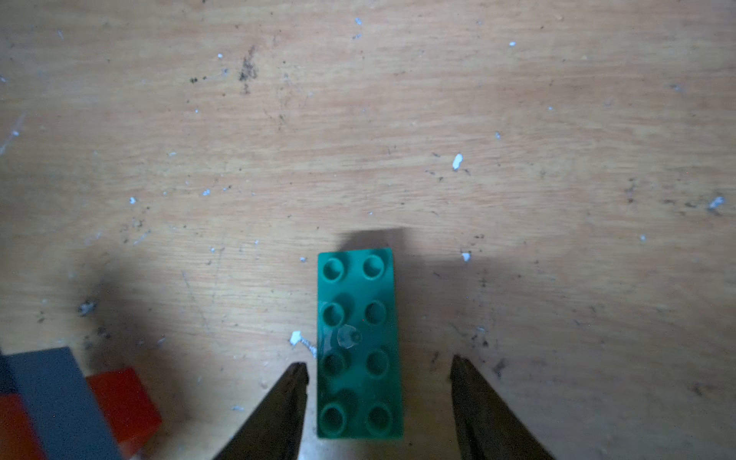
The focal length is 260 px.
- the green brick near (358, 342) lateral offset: left by 0.005 m
